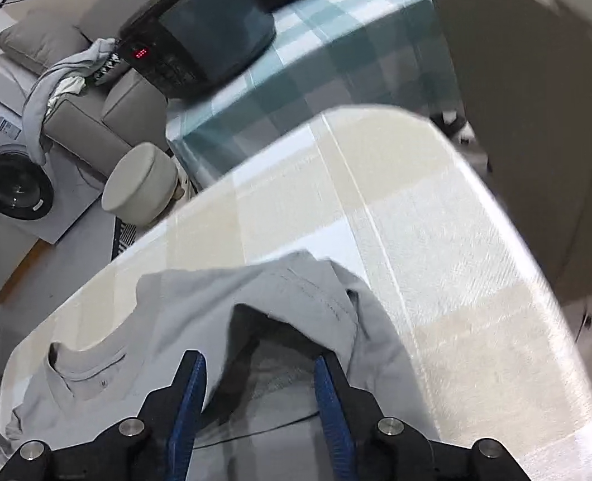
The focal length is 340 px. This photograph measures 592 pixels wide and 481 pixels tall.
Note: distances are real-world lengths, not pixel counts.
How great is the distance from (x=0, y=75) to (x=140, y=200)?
1.09 metres

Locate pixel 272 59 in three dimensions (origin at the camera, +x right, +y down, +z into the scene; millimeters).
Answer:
(-37, -352, 594)

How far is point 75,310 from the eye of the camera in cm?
33.6

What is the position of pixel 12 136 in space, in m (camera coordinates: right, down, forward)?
(-1.413, -0.593, 1.239)

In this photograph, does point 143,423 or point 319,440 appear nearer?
point 143,423

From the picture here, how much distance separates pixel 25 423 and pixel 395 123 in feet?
1.64

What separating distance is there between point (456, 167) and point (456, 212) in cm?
3.2

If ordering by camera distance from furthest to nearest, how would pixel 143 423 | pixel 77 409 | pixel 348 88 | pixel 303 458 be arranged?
1. pixel 348 88
2. pixel 77 409
3. pixel 303 458
4. pixel 143 423

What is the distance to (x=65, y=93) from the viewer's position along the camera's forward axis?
1069 mm

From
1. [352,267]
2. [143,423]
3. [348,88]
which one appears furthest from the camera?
[348,88]

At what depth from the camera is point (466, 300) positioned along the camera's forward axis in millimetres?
146

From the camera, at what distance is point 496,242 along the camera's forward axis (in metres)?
0.15

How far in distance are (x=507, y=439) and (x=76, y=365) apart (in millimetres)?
353

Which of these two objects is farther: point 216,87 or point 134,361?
point 216,87

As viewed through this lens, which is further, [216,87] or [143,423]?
[216,87]

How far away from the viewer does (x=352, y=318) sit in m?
0.16

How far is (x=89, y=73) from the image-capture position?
1155 mm

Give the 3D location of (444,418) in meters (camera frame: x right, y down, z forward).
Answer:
(0.067, 0.074, 0.123)

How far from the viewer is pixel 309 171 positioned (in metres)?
0.24

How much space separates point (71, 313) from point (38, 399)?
11.6 centimetres

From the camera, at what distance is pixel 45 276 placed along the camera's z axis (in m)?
1.79

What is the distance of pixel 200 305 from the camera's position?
21.7 cm

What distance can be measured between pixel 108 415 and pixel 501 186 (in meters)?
0.66
